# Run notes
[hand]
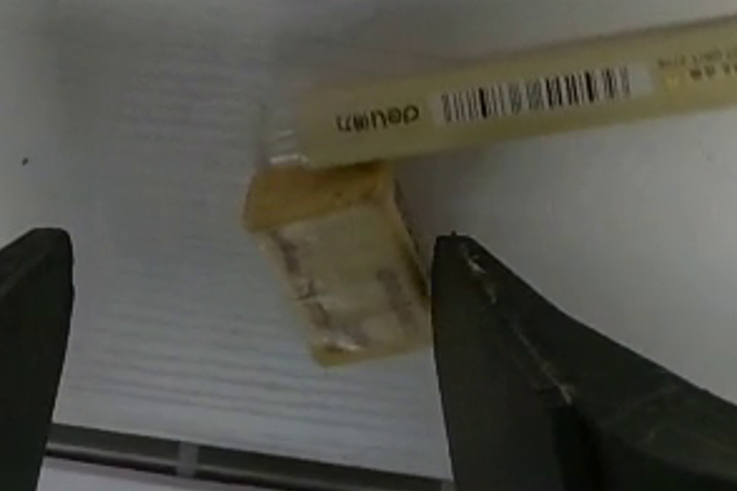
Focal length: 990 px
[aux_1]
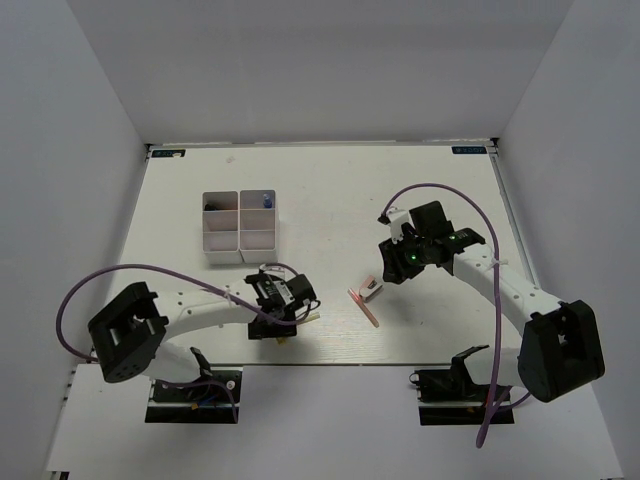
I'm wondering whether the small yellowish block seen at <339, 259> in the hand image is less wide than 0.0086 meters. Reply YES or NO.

NO

